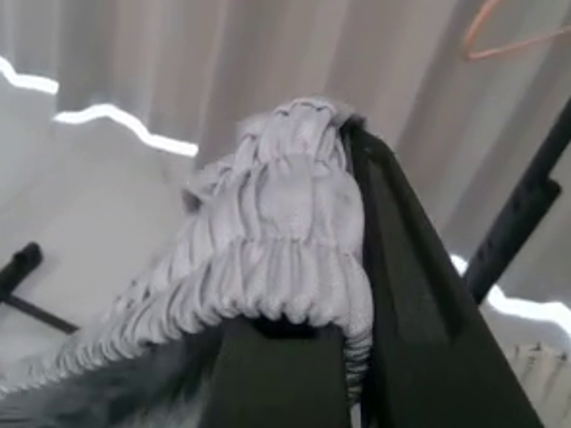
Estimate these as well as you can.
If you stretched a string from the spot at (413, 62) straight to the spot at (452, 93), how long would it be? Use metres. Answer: 0.10 m
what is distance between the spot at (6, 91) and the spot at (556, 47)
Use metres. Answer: 1.36 m
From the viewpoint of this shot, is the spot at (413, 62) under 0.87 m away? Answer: no
